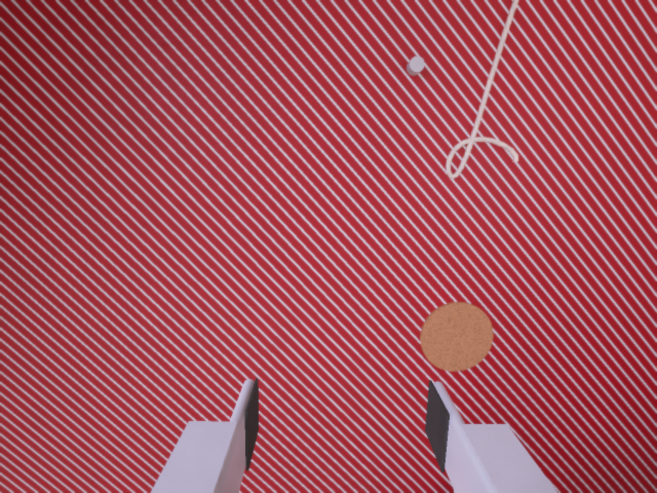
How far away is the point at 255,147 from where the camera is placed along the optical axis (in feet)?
1.321

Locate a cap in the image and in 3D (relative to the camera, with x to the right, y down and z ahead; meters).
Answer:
(415, 66), at (0.088, -0.183, 0.380)

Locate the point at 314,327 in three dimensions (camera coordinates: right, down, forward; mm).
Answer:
(-16, 95, 442)

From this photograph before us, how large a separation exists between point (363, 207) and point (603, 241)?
0.923ft

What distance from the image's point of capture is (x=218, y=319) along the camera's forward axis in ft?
1.432

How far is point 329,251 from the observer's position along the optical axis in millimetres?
426

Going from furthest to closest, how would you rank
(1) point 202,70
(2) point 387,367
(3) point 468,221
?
(2) point 387,367
(3) point 468,221
(1) point 202,70

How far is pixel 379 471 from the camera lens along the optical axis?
1.575 ft

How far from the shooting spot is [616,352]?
1.509 ft

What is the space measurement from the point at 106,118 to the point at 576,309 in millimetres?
572

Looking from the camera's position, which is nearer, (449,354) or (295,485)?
(449,354)

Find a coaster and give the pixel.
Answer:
[456,336]

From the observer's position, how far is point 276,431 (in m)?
0.465

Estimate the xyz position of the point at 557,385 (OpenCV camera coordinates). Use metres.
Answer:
(0.285, 0.173, 0.466)

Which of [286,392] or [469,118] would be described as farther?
[286,392]

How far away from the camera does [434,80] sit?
396 millimetres

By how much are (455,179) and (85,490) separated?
59.0cm

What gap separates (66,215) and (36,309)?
0.117 metres

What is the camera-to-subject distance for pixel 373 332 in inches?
17.53
